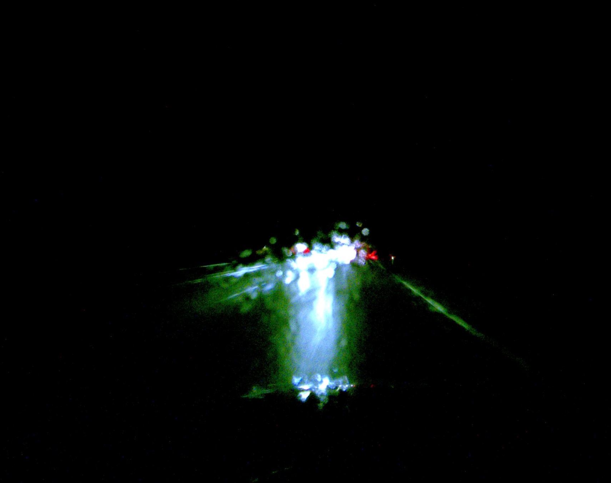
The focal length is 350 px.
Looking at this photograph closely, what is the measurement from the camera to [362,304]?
8910 millimetres

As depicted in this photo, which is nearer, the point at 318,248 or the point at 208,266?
the point at 208,266

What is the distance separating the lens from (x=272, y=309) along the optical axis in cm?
865

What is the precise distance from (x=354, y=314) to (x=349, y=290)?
4151 millimetres

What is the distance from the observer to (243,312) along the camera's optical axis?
839cm

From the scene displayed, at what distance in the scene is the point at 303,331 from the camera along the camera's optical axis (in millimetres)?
6448

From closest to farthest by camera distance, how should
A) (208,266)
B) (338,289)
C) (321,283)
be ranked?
(338,289) → (321,283) → (208,266)

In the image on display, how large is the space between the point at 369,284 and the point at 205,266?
8694 millimetres

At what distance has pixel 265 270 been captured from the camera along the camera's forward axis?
25.2 m

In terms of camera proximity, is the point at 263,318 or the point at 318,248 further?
the point at 318,248

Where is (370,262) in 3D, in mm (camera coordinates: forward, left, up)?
(28292, -5387, -1730)

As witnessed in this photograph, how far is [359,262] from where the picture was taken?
28443 millimetres

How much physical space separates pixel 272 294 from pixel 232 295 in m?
1.40

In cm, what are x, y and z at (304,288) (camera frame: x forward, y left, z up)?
(1276, 3, -171)

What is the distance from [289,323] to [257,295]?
17.1 ft

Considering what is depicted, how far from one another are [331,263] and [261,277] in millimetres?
9757

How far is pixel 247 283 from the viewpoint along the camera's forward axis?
1828cm

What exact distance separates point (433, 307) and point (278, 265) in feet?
64.9

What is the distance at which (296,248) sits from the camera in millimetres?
47637

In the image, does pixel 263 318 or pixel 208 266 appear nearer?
pixel 263 318

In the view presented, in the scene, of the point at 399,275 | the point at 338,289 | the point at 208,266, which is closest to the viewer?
the point at 338,289

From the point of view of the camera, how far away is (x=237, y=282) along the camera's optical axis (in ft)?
55.9

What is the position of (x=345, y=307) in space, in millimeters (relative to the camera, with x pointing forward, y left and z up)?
(8548, -976, -1622)
